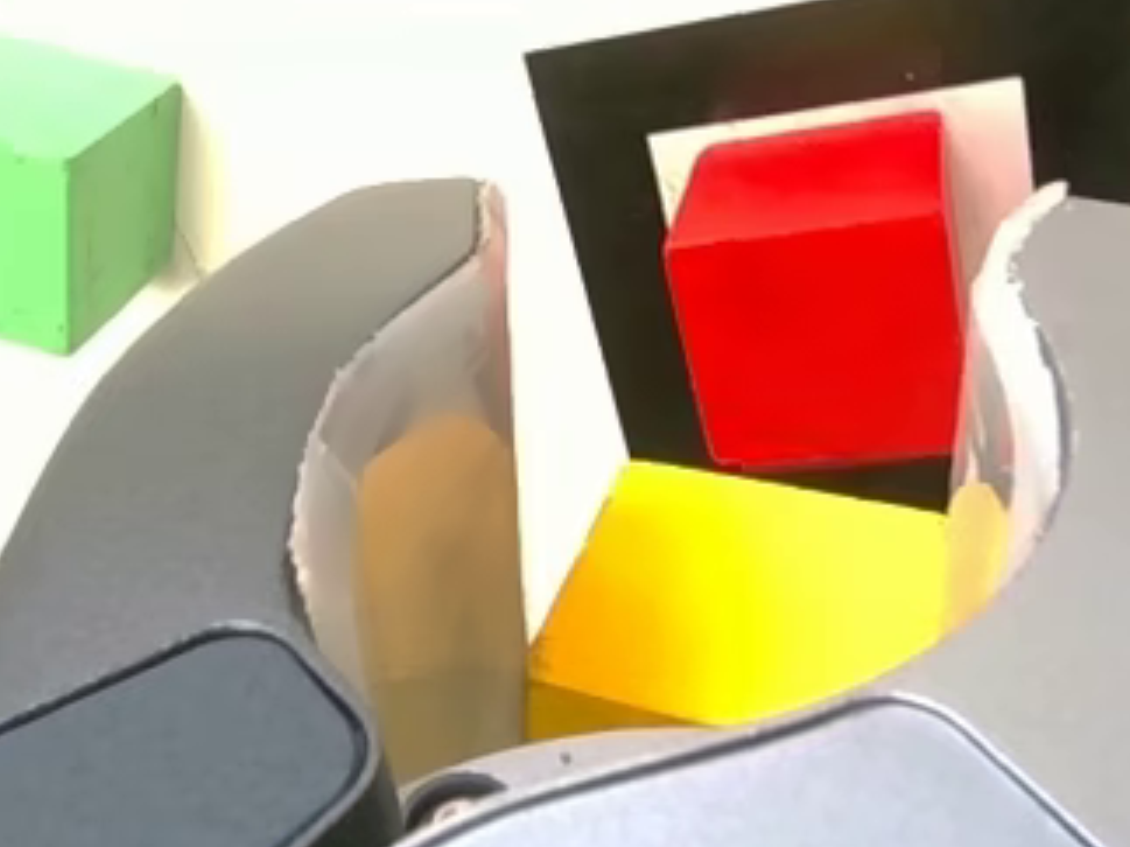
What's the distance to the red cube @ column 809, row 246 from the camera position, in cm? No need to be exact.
19 cm
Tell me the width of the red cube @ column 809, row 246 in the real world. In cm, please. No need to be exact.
4 cm
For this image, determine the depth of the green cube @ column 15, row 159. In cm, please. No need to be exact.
22 cm
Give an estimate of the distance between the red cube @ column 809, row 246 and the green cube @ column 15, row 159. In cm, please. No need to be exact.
13 cm
